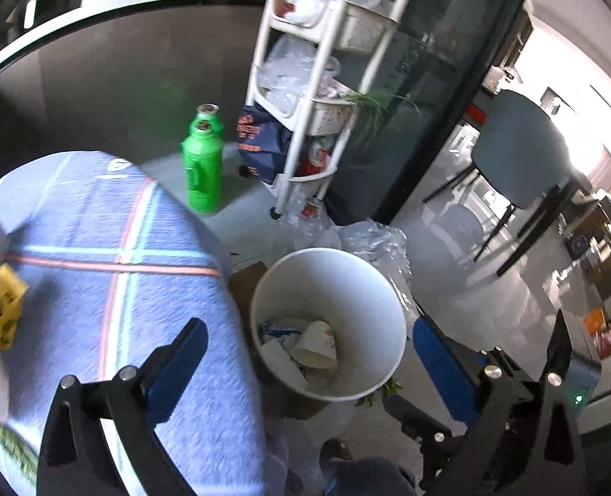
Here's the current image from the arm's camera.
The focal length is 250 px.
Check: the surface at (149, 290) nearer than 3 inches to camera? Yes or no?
No.
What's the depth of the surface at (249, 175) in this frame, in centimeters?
Approximately 106.9 centimeters.
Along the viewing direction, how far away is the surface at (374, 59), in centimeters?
Approximately 56.6 centimeters.
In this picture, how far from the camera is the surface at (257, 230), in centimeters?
Approximately 91.8 centimeters.
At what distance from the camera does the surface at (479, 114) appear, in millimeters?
Approximately 1352 millimeters.
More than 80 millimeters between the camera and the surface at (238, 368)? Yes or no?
Yes.
